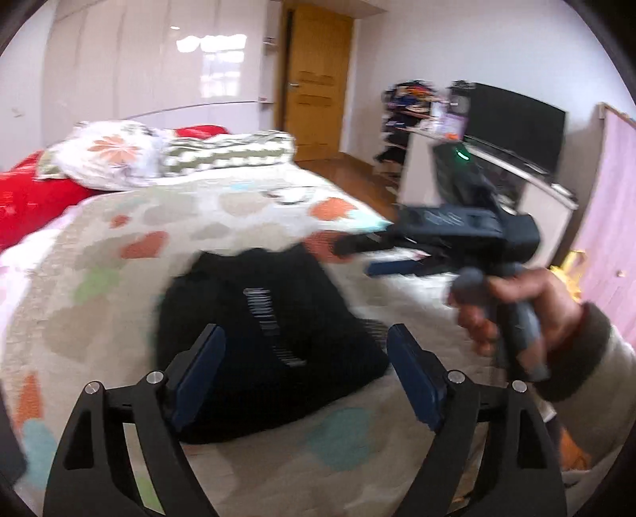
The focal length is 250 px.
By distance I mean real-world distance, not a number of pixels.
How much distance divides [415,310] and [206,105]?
85.14 inches

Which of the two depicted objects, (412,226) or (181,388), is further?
(412,226)

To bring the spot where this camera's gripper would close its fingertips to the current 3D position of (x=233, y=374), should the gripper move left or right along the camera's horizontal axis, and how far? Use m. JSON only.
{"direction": "left", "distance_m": 0.058}

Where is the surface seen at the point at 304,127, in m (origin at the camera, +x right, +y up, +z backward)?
(-0.011, 1.579, -2.620)

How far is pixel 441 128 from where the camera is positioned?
147.3cm

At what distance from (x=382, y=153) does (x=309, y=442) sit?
7.678 feet

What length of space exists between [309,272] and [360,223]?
19.1cm

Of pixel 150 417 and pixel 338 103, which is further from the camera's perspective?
pixel 338 103

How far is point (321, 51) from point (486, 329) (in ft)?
10.349

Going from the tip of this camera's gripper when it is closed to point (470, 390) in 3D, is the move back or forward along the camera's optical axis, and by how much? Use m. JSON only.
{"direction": "back", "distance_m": 0.071}

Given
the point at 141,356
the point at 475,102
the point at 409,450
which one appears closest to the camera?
the point at 409,450

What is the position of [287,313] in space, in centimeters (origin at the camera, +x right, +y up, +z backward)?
(-1.8, -5.3, -24.1)

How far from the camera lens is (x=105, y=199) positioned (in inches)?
19.42

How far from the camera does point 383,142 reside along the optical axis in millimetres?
2008

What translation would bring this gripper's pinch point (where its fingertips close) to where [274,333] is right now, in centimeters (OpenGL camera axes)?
(-2.9, -3.3, -8.9)

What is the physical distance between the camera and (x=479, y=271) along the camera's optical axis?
0.151 m

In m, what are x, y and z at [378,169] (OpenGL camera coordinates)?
(0.715, 0.897, -2.230)

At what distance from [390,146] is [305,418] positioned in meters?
2.284

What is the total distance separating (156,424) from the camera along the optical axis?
48 mm

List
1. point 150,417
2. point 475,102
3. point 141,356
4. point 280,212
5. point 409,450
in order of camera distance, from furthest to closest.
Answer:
1. point 475,102
2. point 280,212
3. point 141,356
4. point 409,450
5. point 150,417

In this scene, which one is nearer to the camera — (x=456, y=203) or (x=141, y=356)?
(x=456, y=203)

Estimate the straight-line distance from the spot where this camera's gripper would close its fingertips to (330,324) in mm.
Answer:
113

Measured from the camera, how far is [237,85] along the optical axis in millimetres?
1663

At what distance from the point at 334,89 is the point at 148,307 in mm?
3164

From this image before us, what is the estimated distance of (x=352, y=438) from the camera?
0.155 metres

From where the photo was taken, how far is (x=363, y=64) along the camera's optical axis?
2196mm

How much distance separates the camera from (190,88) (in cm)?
148.8
